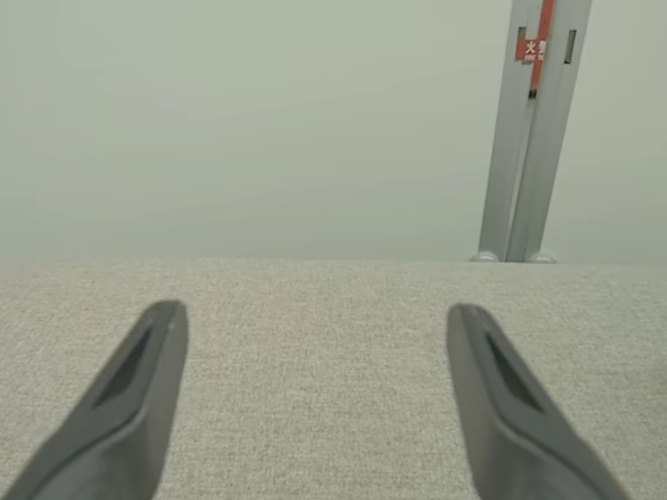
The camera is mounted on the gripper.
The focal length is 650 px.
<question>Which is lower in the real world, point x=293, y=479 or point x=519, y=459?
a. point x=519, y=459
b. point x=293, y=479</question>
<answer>b</answer>
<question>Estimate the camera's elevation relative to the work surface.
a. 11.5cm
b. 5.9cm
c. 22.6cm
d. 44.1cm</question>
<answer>c</answer>
